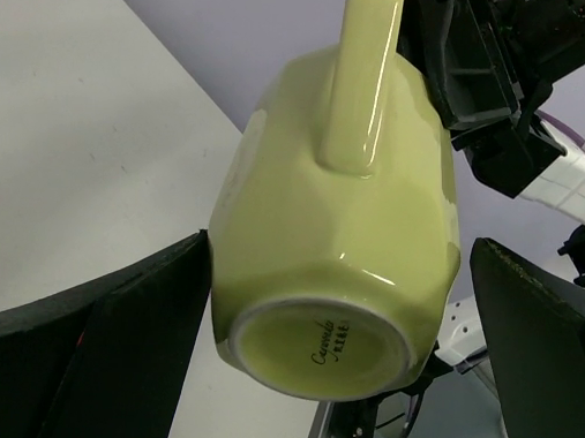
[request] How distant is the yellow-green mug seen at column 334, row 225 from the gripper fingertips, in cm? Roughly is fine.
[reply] roughly 4 centimeters
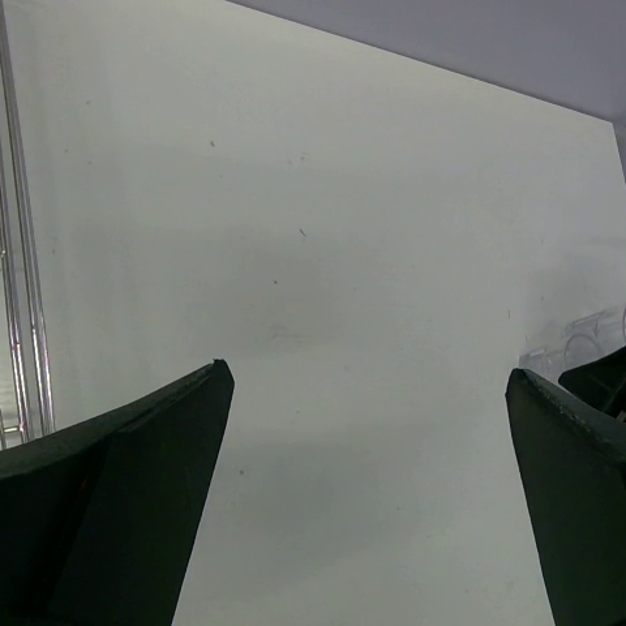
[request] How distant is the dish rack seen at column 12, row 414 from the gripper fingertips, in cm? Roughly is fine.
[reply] roughly 29 centimeters
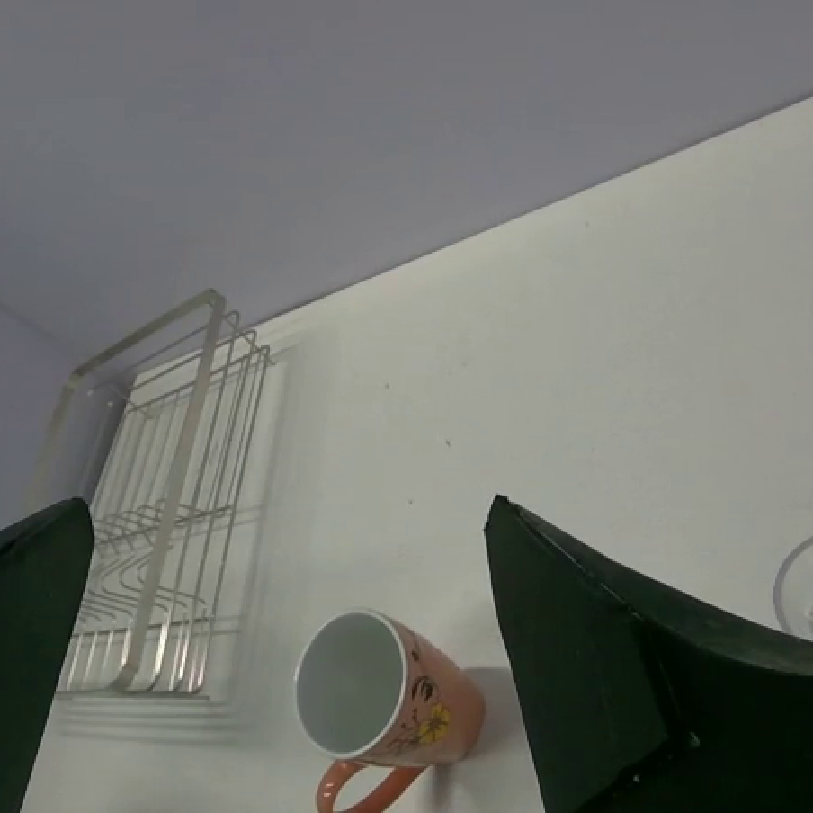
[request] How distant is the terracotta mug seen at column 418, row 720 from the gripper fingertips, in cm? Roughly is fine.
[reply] roughly 27 centimeters
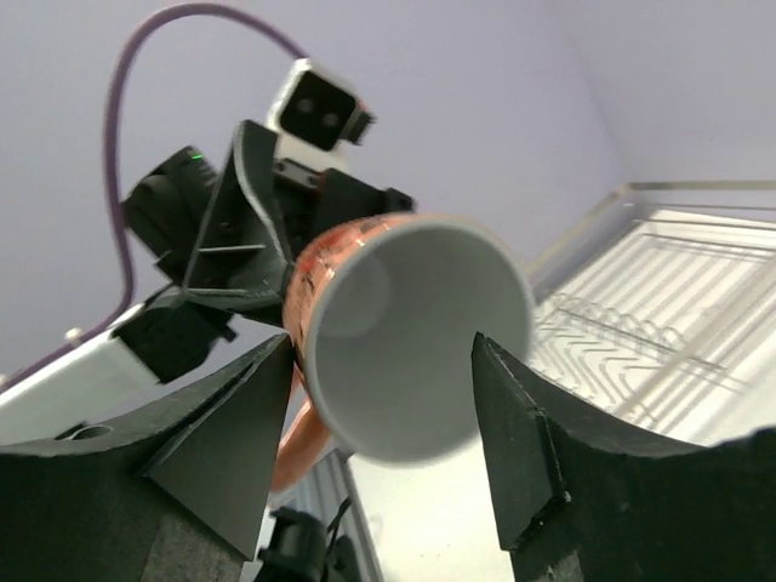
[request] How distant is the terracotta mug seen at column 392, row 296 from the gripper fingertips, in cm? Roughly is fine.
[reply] roughly 6 centimeters
